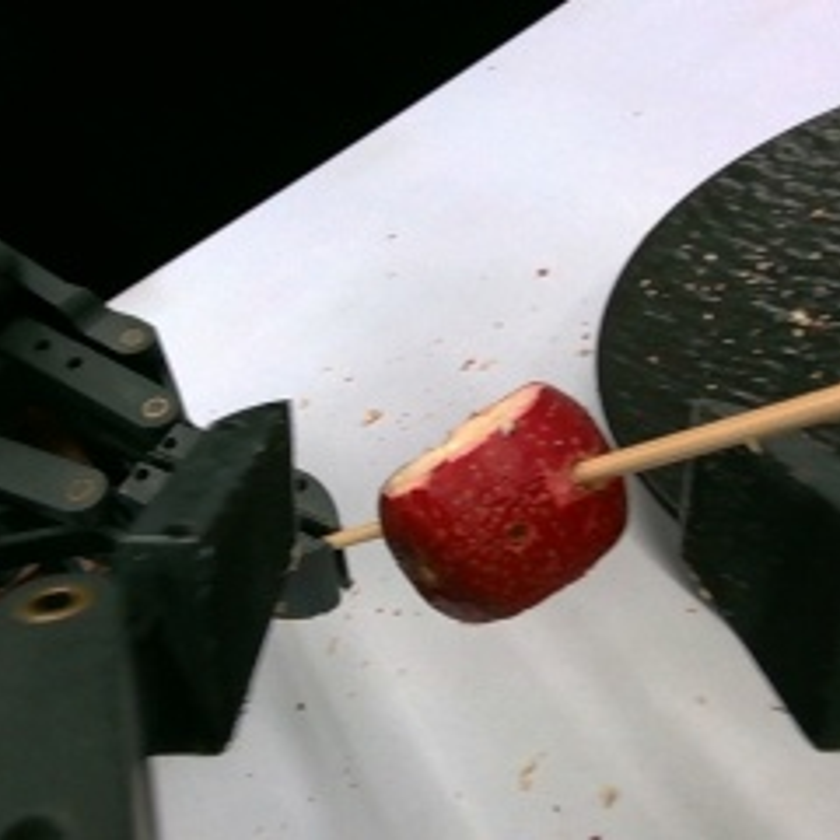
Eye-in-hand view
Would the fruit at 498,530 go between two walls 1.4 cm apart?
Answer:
no
